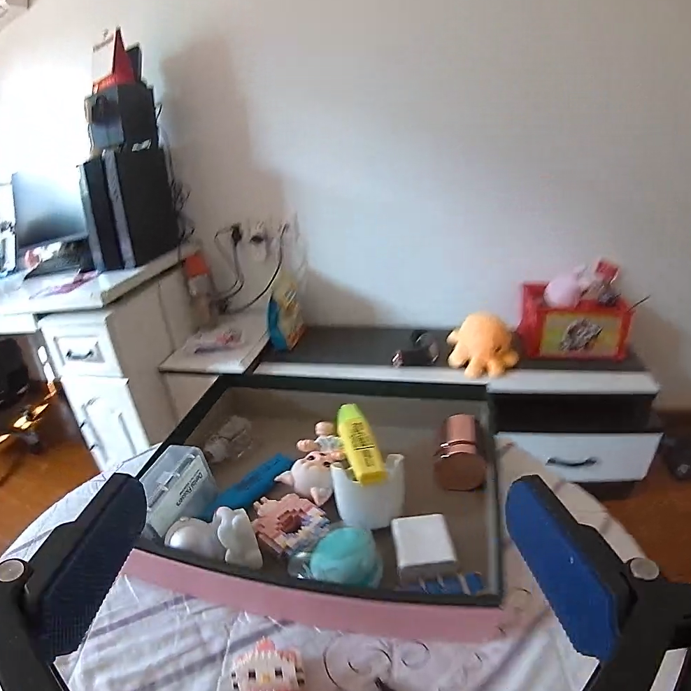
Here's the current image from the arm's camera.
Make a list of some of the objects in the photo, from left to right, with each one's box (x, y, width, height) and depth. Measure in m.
1. pink hello kitty figurine: [275, 451, 59, 55]; 0.332 m
2. teal round container: [290, 525, 93, 62]; 0.260 m
3. white plastic cup: [332, 454, 73, 76]; 0.299 m
4. yellow highlighter: [337, 404, 49, 81]; 0.305 m
5. white power adapter: [391, 514, 66, 70]; 0.268 m
6. black hair clip: [392, 329, 48, 37]; 1.164 m
7. brown cylindrical container: [433, 414, 54, 77]; 0.332 m
8. orange octopus plush toy: [448, 313, 70, 65]; 1.086 m
9. red toy box: [518, 283, 115, 77]; 1.069 m

